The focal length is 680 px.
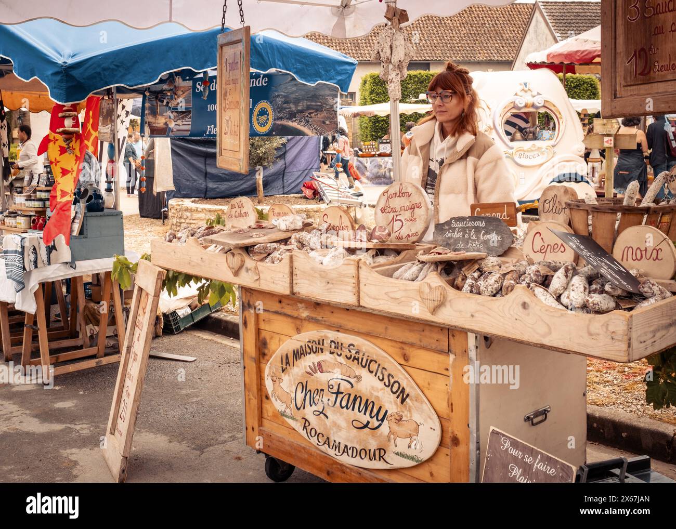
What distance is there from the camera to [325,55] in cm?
629

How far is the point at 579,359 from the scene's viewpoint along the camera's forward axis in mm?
2824

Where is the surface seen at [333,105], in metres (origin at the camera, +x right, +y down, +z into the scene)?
(-0.05, -1.69, 7.20)

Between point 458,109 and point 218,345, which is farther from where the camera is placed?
point 218,345

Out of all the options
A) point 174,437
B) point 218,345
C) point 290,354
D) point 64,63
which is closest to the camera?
point 290,354

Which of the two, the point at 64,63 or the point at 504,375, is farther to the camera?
the point at 64,63

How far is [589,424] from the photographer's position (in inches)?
154

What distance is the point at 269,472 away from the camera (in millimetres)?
3473

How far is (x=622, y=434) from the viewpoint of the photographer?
3.79 m

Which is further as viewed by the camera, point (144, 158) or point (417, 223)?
point (144, 158)

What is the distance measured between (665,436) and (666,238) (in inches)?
77.0

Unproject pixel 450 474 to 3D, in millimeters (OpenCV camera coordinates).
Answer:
(416, 775, 2508)

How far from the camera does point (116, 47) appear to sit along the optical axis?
532 centimetres

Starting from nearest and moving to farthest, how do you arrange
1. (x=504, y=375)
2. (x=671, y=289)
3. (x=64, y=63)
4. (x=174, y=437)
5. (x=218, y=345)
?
(x=671, y=289) < (x=504, y=375) < (x=174, y=437) < (x=64, y=63) < (x=218, y=345)

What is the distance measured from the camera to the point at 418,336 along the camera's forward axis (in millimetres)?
2545

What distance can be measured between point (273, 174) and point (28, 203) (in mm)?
10471

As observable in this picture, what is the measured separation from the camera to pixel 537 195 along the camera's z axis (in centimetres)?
1068

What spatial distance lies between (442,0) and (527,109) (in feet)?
20.3

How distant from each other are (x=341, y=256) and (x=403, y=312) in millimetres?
423

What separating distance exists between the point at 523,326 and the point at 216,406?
3.19m

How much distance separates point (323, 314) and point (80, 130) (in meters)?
3.53

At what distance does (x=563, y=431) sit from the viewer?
2.78 m

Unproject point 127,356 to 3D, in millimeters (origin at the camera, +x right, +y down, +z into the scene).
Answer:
(-1143, 498, 3682)
